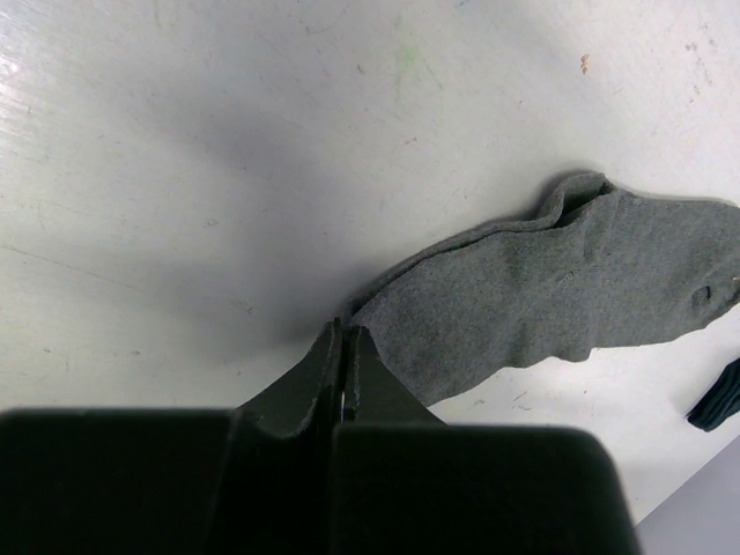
forward distance from fingertips along the tool axis to the dark grey sock seen at (613,266) ... 2.3in.
end effector lateral offset to the dark grey sock seen at (613,266) ... Right 4.7in.
